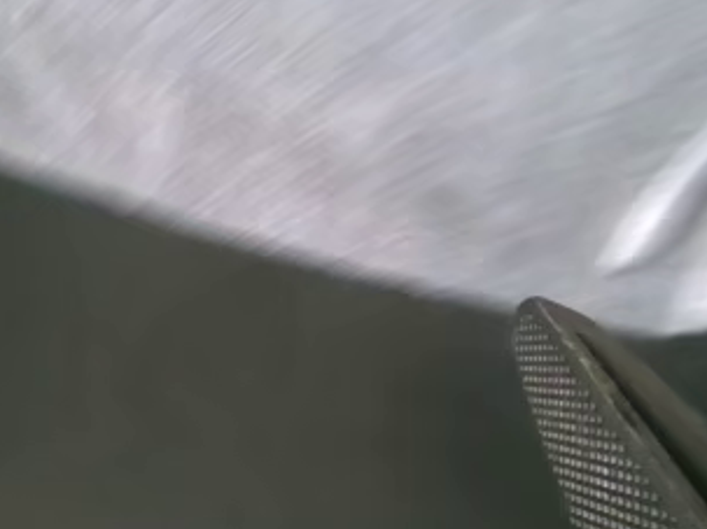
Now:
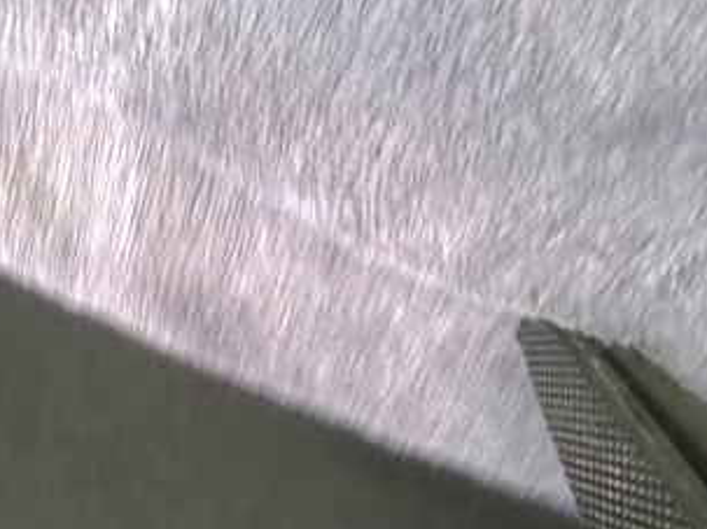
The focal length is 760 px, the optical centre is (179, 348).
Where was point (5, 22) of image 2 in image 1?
out of view
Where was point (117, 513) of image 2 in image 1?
[154, 392]
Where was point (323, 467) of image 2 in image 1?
[315, 325]
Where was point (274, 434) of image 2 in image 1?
[278, 302]
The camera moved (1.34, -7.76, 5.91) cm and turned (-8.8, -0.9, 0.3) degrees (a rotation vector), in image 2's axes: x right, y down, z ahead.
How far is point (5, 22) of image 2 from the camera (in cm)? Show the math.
Same point in image 1: out of view, so can't triangulate
Depth ≈ 15.7 cm
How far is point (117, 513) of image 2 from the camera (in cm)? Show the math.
Same point in image 1: (154, 392)
Lens distortion: small
Without the rotation = (154, 392) rotated by (8.8, 0.9, -0.3) degrees = (166, 275)
Disparity in y = 275 − 513 = -238 px
Pixels from centre = 275 − 348 = -73 px
Depth = (focal length × move down − pixels from centre × move ahead) ÷ disparity = (760 × (-7.76) − (-73) × 5.91) ÷ (-238) = (-5897.6 − (-431.43)) ÷ (-238) = -5466.17 ÷ (-238) = 23.0 cm
